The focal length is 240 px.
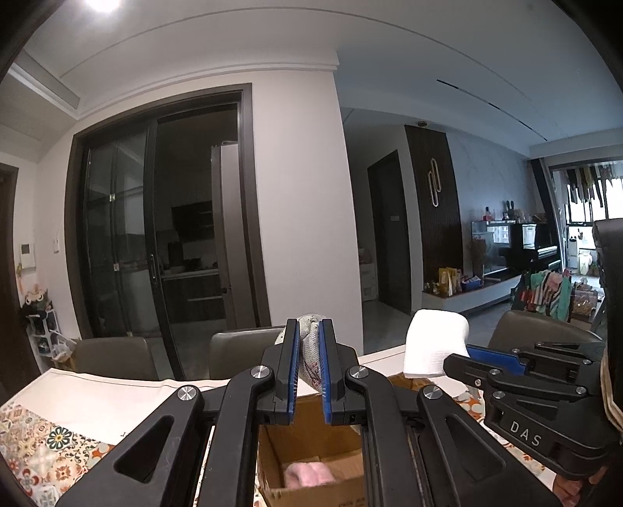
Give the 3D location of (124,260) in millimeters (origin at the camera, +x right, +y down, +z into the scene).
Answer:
(-1271, -32, 1296)

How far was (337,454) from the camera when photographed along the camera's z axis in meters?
0.30

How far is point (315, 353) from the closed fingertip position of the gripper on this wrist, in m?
0.02

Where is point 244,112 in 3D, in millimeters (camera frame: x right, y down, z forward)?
(-406, -969, 1260)

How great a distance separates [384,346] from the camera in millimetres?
2127

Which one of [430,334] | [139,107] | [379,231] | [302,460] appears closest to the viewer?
[430,334]

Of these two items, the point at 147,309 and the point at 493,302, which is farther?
the point at 493,302

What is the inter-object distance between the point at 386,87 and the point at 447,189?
136.7cm

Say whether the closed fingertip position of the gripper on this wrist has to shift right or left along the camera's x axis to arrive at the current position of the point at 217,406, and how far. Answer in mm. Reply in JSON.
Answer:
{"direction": "left", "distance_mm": 30}

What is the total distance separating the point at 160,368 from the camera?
55.66 inches

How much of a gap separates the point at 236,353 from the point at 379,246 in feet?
10.40

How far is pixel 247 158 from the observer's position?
4.271ft

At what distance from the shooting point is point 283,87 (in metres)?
1.28

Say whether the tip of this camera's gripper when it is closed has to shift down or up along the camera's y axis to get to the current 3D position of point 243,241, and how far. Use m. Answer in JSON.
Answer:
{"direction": "up", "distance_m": 0.181}

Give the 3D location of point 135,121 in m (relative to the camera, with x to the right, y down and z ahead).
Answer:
(-1.266, -1.055, 1.168)

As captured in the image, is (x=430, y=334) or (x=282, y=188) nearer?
(x=430, y=334)

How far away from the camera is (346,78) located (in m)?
1.63

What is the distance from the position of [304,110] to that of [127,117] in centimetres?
130.2

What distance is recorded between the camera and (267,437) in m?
0.26

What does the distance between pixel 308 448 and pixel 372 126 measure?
114.54 inches

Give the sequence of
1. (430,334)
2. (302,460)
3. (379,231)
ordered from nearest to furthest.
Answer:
1. (430,334)
2. (302,460)
3. (379,231)

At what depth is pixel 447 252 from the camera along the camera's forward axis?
2.46m

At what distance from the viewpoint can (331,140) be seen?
54.16 inches

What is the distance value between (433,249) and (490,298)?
94.0 cm

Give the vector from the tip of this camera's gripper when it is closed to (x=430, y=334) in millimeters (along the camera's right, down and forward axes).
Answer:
(94, 18, 32)

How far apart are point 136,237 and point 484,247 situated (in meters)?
3.31
